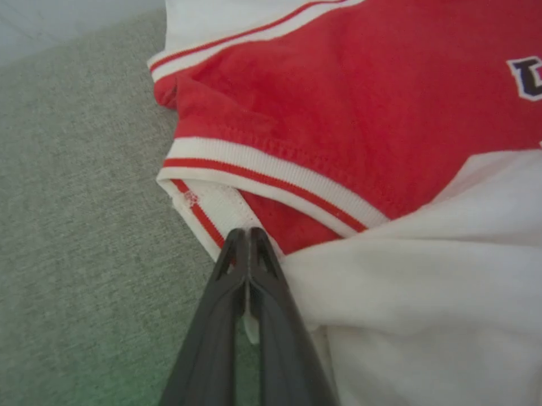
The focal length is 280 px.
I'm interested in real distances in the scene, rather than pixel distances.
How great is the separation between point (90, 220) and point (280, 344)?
0.10 m

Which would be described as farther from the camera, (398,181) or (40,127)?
(40,127)

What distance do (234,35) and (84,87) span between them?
0.09 m

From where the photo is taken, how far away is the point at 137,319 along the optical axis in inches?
3.71

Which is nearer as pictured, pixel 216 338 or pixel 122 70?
pixel 216 338

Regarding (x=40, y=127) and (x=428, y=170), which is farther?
(x=40, y=127)

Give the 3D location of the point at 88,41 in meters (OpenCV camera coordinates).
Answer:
(-0.120, -0.106, 0.169)

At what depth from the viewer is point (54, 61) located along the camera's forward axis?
0.16 m

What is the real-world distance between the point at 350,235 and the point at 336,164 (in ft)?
0.08

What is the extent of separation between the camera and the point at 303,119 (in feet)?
0.36

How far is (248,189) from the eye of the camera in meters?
0.10

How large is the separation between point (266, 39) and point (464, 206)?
108mm

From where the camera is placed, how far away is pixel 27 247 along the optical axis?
0.11 metres

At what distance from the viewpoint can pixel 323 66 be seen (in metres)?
0.12

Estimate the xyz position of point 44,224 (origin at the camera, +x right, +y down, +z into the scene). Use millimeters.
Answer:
(-97, 9, 113)

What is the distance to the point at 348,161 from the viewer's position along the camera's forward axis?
103 mm

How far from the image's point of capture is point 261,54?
0.12m

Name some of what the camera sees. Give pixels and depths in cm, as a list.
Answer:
- garment (349,101): 11.3 cm
